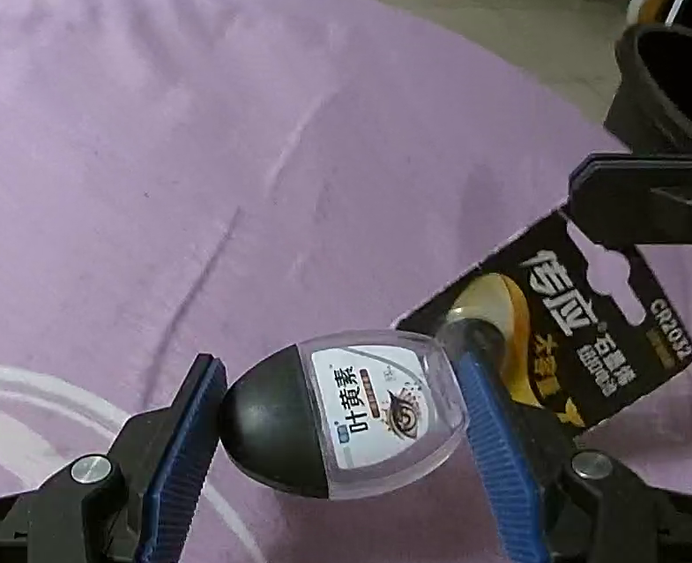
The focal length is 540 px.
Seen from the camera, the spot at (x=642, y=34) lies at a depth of 38.2 centimeters.
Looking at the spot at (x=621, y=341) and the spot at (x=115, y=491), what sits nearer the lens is the spot at (x=115, y=491).
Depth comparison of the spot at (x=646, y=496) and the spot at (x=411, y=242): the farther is the spot at (x=411, y=242).
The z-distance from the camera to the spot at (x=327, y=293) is 17.4 centimeters.
